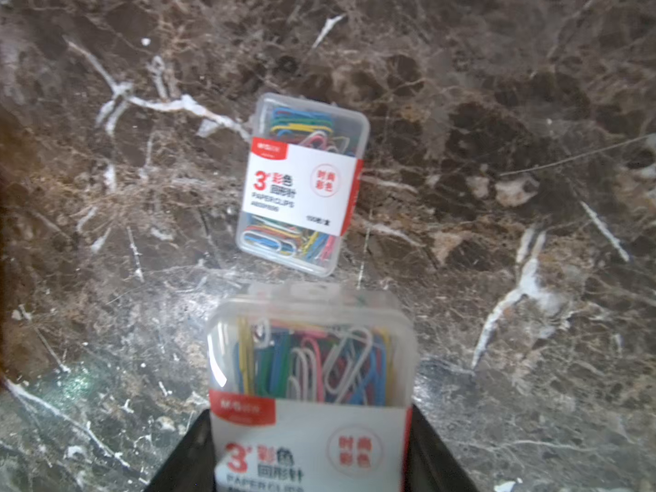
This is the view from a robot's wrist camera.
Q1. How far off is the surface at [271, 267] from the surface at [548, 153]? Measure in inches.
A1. 5.5 in

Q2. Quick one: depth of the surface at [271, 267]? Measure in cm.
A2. 17.6 cm.

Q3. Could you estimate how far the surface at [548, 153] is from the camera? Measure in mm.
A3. Roughly 139 mm.

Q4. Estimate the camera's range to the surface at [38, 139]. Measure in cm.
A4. I'd estimate 19.0 cm.

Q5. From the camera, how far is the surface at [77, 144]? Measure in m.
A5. Maybe 0.185 m.

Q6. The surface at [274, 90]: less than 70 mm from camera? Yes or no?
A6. no

